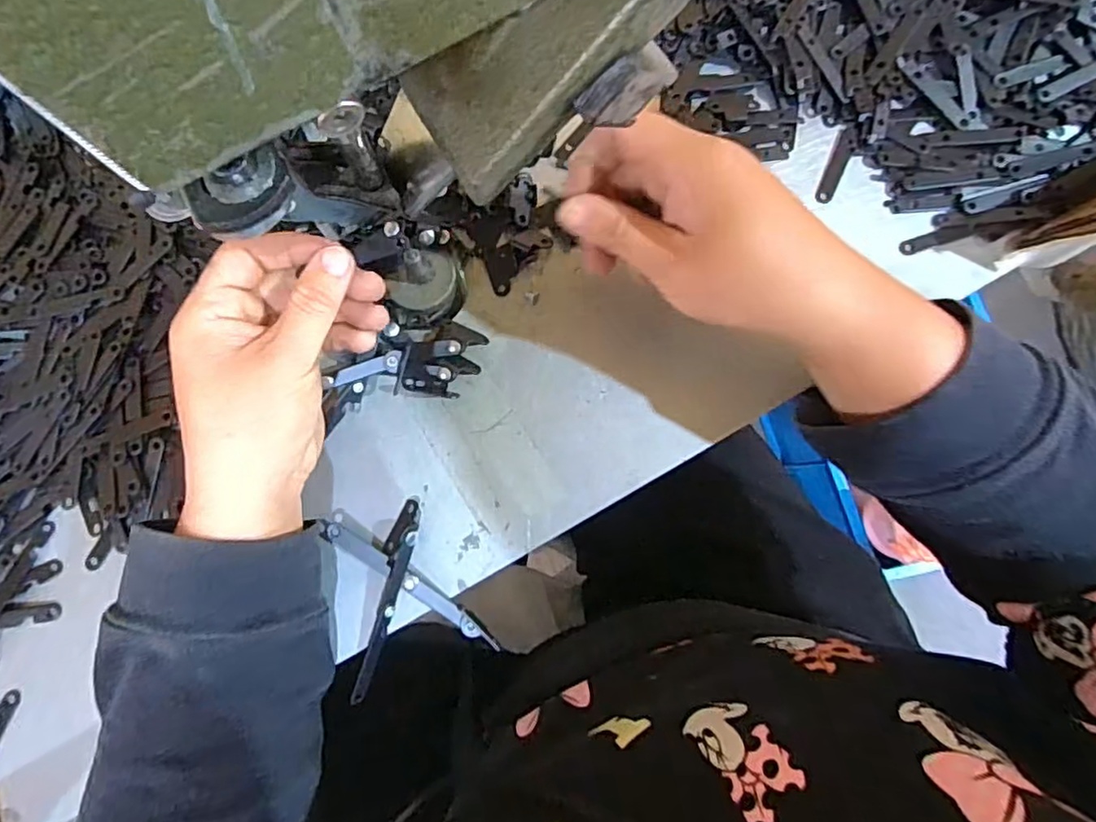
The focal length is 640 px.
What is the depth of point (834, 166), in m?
0.362
